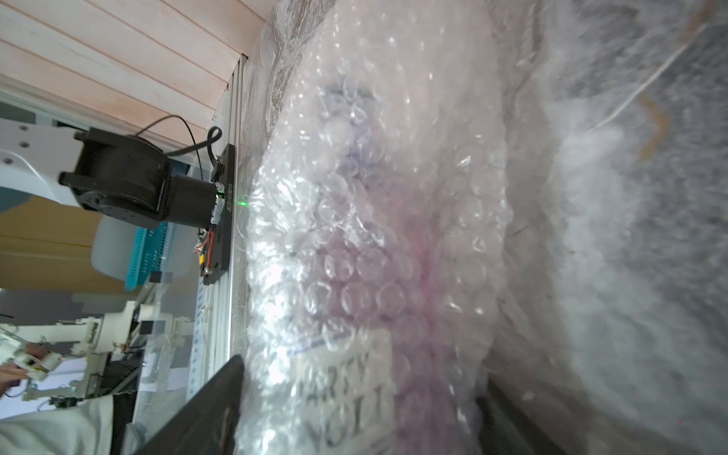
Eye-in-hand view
**Can you tell me whether pixel (270, 264) or pixel (160, 318) is closer to the camera?
(A) pixel (270, 264)
(B) pixel (160, 318)**
A

**Along the viewing direction, how far away is pixel (262, 368)?
(A) 4.4 cm
(B) 1.3 cm
(C) 8.0 cm
(D) 2.4 cm**
C

**Which one's nearer, pixel (163, 368) or pixel (54, 185)?
(A) pixel (163, 368)
(B) pixel (54, 185)**
B

**What's the camera's distance to pixel (253, 342)?
(A) 15.8 cm
(B) 8.8 cm**
B

